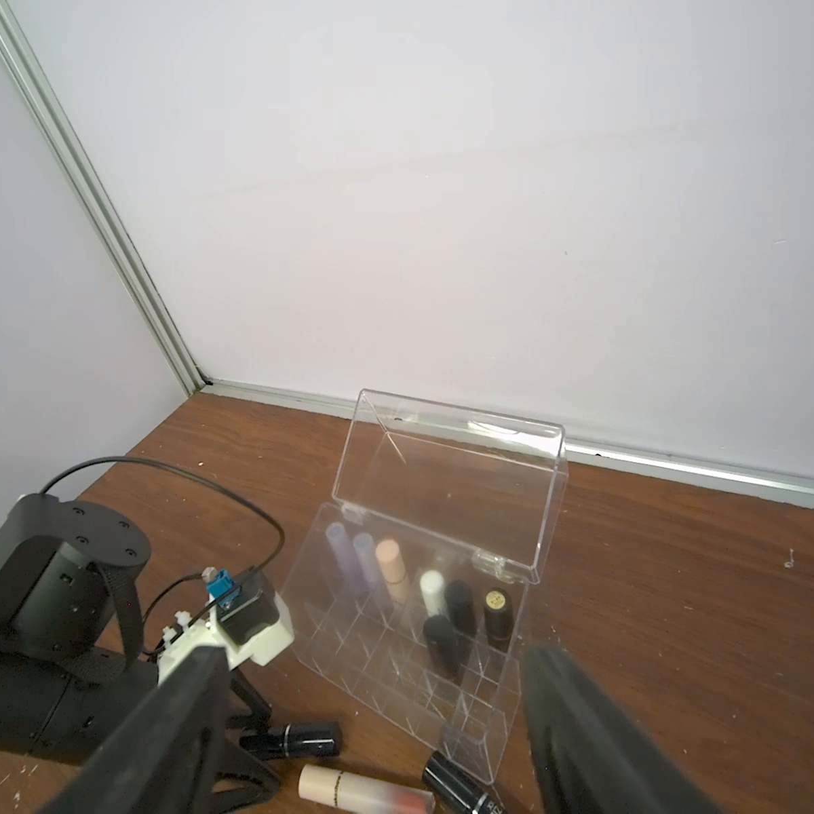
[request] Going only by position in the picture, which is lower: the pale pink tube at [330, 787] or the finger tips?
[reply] the pale pink tube at [330, 787]
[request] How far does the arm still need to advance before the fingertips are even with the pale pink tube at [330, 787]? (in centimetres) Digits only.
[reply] 10.8
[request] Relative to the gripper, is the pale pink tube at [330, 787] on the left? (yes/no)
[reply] yes
